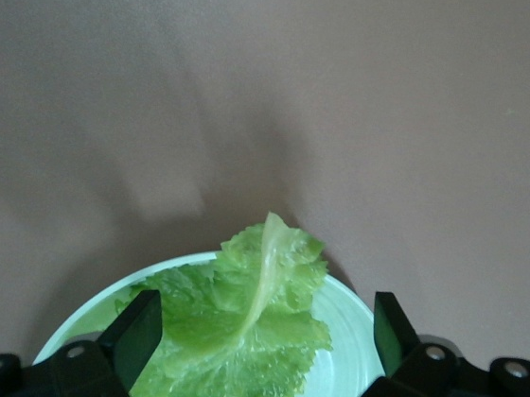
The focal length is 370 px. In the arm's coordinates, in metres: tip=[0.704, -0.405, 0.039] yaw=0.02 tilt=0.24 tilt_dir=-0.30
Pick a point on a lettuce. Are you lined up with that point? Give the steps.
Lettuce: at (241, 322)
Where the gripper would land: (264, 301)
Gap right in the picture ≈ -0.011 m
Gap up in the picture ≈ -0.014 m
Picture right, in the arm's axes = (cos(yaw), sin(yaw)) = (cos(0.02), sin(0.02)) = (1.000, 0.020)
Picture up, in the arm's axes = (-sin(yaw), cos(yaw)) = (-0.020, 1.000)
Move = gap right · picture right + gap up · picture up = -0.011 · (1.000, 0.020) + (-0.014) · (-0.020, 1.000) = (-0.011, -0.014) m
Goal = tip + move = (0.704, -0.405) + (-0.011, -0.014) = (0.693, -0.419) m
Distance to move = √((-0.011)² + (-0.014)²) = 0.018 m
Lined up (within 0.02 m)? 0.018 < 0.02, so yes
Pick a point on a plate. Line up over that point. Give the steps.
Plate: at (356, 322)
Where the gripper would land: (264, 301)
Gap right in the picture ≈ 0.054 m
Gap up in the picture ≈ -0.030 m
Picture right, in the arm's axes = (cos(yaw), sin(yaw)) = (cos(0.02), sin(0.02)) = (1.000, 0.020)
Picture up, in the arm's axes = (-sin(yaw), cos(yaw)) = (-0.020, 1.000)
Move = gap right · picture right + gap up · picture up = 0.054 · (1.000, 0.020) + (-0.030) · (-0.020, 1.000) = (0.055, -0.029) m
Goal = tip + move = (0.704, -0.405) + (0.055, -0.029) = (0.759, -0.434) m
Distance to move = √(0.055² + (-0.029)²) = 0.062 m
Lined up before moving (within 0.02 m)? 0.062 ≥ 0.02, so no
